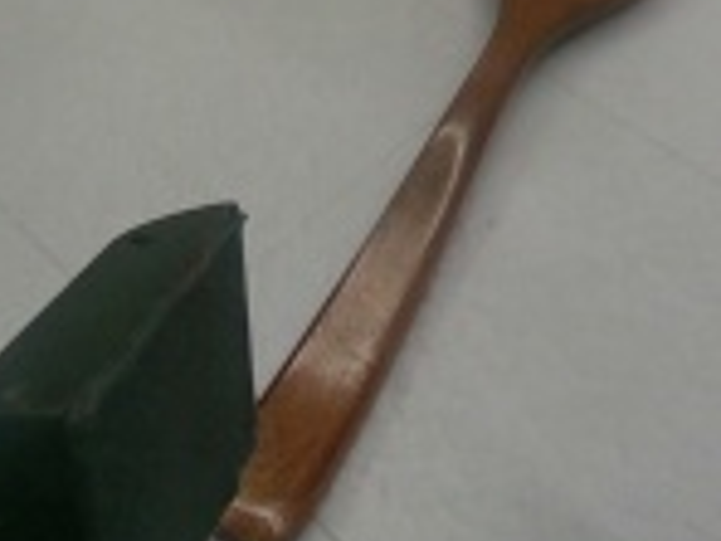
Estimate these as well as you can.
Say whether the surface at (474, 26) is located less than 10 cm from the camera that shot this. (Y/N)
N.
How far back from the lens is the surface at (114, 509)? I need it in centimetres.
7.4
Distance, the surface at (114, 509) to the surface at (36, 95)? I need it in centimetres.
16.6
